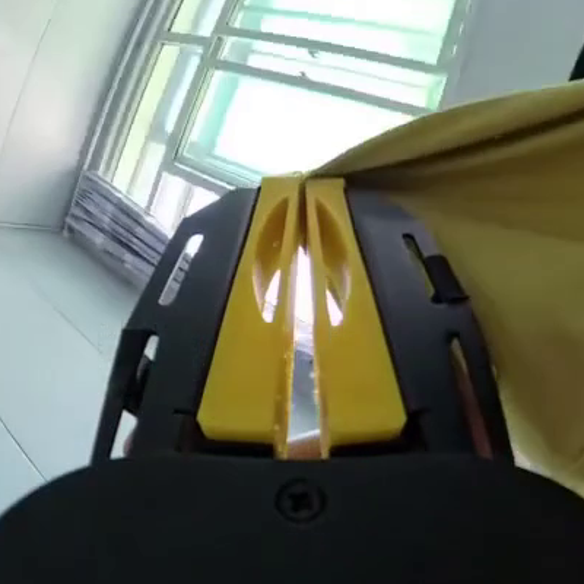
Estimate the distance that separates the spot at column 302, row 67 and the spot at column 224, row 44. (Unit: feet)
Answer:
Approximately 2.2 feet.
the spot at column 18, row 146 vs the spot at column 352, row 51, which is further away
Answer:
The spot at column 18, row 146.
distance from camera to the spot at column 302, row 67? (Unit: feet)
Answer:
Approximately 6.7 feet.
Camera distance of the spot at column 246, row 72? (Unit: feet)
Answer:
Approximately 7.2 feet.
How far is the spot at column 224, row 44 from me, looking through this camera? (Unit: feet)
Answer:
Approximately 7.4 feet.
